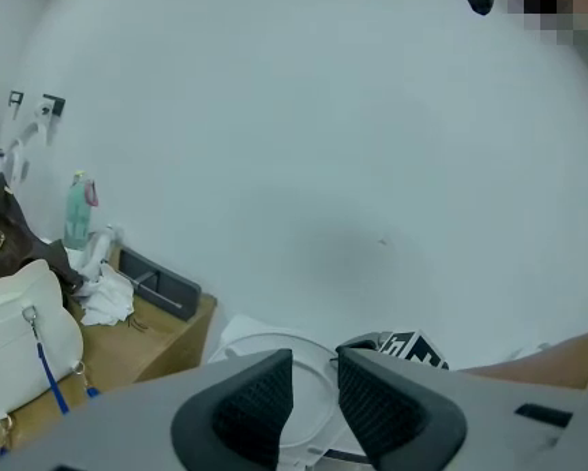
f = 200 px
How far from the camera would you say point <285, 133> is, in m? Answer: 0.576 metres.
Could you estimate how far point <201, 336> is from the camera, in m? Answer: 0.615 metres.
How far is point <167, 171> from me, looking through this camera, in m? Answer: 0.650 metres.
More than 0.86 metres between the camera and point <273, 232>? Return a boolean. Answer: False
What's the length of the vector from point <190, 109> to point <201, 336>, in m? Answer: 0.755 metres.
